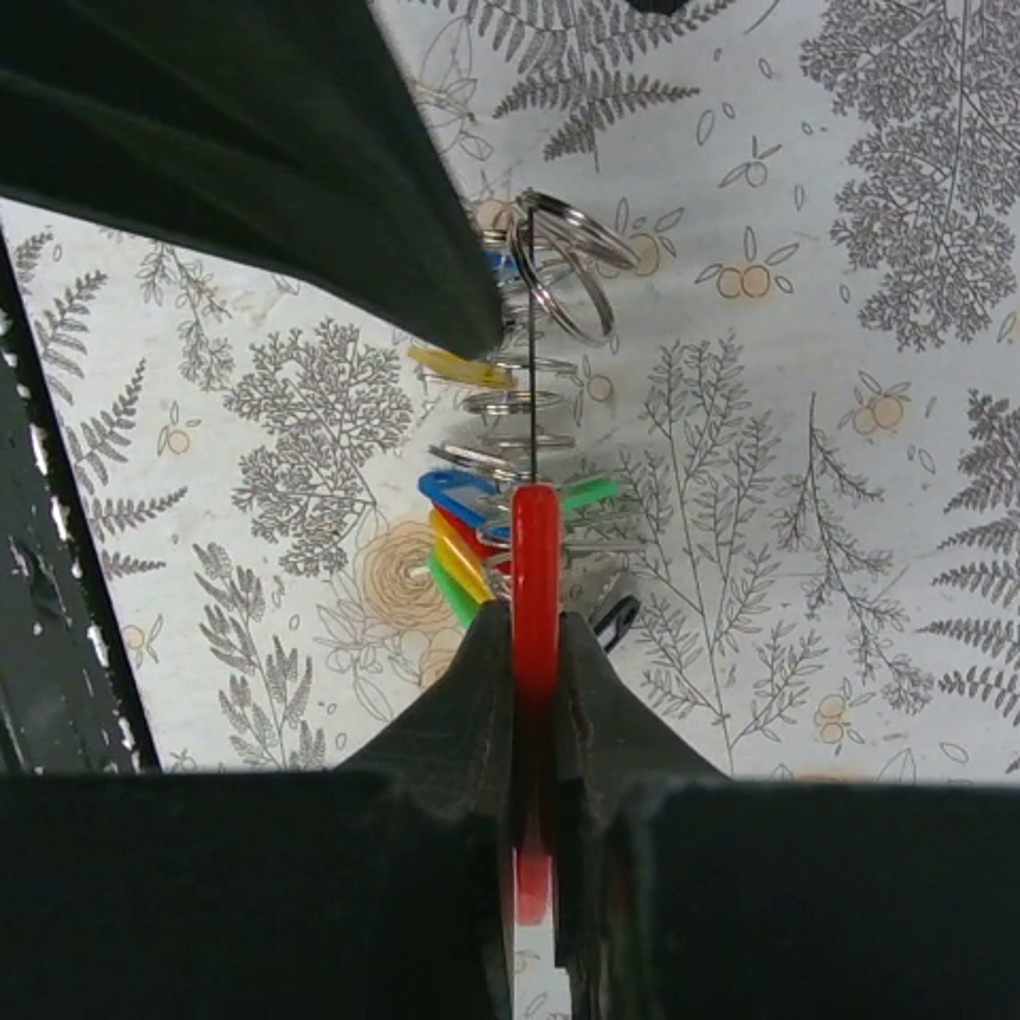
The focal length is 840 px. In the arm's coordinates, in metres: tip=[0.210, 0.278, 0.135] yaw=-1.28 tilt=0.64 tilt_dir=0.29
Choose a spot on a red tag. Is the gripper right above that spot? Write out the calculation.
Red tag: pixel (536, 557)
Going straight down, the gripper lands at: (545, 484)
Error right in the image: about 0.001 m
Error up in the image: about 0.023 m, ignoring height (the point only appears below the landing spot because of the viewpoint)
Image right, in the arm's axes = (cos(yaw), sin(yaw)) = (cos(-1.28), sin(-1.28)) = (0.287, -0.958)
Image up, in the arm's axes = (-sin(yaw), cos(yaw)) = (0.958, 0.287)
Move = error right * image right + error up * image up = 0.001 * (0.287, -0.958) + 0.023 * (0.958, 0.287) = (0.022, 0.006) m
New position = tip + move = (0.210, 0.278) + (0.022, 0.006) = (0.232, 0.284) m
Distance to move = sqrt(0.022^2 + 0.006^2) = 0.023 m
Lined up (within 0.02 m)? 0.023 >= 0.02, so no
